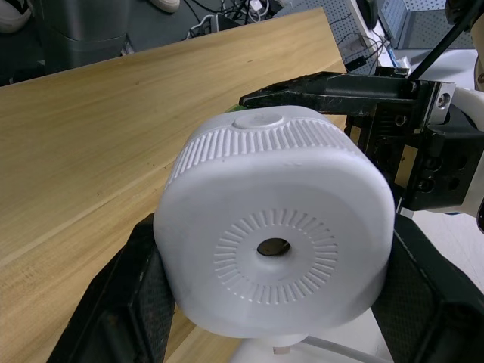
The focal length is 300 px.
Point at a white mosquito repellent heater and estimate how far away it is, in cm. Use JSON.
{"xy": [274, 215], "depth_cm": 6.8}
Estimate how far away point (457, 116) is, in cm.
12.3
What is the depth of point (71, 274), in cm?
20.0
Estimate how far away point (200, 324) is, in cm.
8.1
